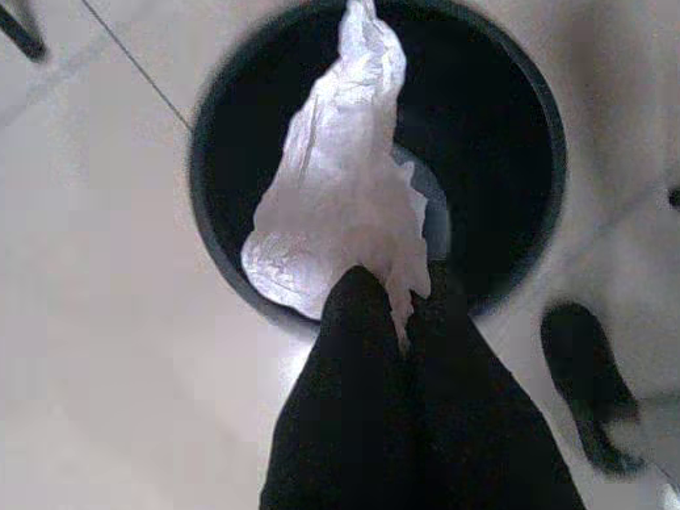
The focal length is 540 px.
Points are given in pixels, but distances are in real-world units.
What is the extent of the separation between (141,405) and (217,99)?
352mm

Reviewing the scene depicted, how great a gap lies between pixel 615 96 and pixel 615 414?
329 millimetres

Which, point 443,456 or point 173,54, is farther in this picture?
point 173,54

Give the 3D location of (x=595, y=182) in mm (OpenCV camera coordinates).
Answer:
(266, -76, 550)

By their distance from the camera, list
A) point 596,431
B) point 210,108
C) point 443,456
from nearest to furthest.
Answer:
point 443,456, point 210,108, point 596,431

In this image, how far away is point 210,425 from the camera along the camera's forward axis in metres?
0.535

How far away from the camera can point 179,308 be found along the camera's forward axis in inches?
21.68

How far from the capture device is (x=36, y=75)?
0.591 metres

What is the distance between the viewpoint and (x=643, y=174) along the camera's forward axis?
0.549 metres

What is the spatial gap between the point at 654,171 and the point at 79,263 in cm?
61.3

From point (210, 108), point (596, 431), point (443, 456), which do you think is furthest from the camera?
point (596, 431)

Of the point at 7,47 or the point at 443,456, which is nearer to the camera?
the point at 443,456

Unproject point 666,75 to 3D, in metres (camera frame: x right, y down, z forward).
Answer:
(0.353, -0.194, 0.567)

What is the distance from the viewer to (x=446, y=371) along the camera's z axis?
0.212 ft

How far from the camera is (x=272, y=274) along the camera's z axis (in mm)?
123

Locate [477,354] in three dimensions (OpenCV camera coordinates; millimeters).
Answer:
(17, 13, 68)

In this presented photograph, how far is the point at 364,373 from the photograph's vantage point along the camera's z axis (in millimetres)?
63

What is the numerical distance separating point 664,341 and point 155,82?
1.975 ft

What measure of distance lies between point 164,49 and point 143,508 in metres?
0.485

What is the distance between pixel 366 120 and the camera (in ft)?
0.385

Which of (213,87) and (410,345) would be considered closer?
(410,345)

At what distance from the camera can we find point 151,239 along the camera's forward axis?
0.561 meters

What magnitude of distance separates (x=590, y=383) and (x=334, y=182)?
0.482 metres
